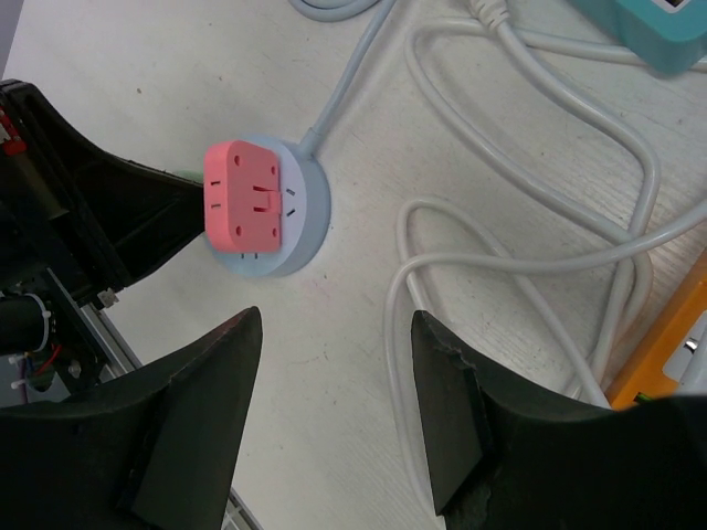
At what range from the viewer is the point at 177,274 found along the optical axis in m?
0.386

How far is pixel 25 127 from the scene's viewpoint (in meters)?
0.174

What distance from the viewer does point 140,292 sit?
0.413m

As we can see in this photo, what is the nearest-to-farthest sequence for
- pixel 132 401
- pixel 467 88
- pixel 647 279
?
pixel 132 401
pixel 647 279
pixel 467 88

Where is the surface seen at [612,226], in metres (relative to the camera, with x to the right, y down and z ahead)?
(0.132, -0.023, 0.218)

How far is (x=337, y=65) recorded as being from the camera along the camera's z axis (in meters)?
0.298

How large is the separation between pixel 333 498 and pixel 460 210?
223mm

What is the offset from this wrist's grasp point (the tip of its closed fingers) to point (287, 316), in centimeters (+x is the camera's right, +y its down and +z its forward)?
(-4.3, 1.7, 17.7)

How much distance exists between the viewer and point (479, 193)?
254 mm

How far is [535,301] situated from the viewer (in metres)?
0.225

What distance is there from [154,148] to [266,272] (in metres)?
0.197

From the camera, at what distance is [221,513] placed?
0.109m

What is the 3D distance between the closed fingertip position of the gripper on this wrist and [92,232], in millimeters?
135

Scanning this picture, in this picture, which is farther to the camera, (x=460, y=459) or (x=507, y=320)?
(x=507, y=320)

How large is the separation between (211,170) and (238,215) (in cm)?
2.8

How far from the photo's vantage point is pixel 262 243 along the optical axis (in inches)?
10.27

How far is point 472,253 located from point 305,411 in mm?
169

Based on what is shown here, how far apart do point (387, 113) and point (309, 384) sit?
0.649 feet

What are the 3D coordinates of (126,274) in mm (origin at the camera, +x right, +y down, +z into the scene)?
(-117, 2, 222)

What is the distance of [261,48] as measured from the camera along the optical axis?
1.082 feet

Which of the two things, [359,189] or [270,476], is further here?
[270,476]

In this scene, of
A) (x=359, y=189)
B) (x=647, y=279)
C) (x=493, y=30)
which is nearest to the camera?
(x=647, y=279)

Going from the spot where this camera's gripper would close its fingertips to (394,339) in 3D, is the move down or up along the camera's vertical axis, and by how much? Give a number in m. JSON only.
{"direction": "down", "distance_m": 0.028}

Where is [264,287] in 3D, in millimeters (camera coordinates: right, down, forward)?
(-69, 13, 337)

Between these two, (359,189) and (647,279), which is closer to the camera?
(647,279)

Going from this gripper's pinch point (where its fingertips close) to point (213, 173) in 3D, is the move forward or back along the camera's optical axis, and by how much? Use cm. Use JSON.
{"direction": "forward", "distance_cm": 8.8}

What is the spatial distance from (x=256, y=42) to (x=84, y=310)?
32.8cm
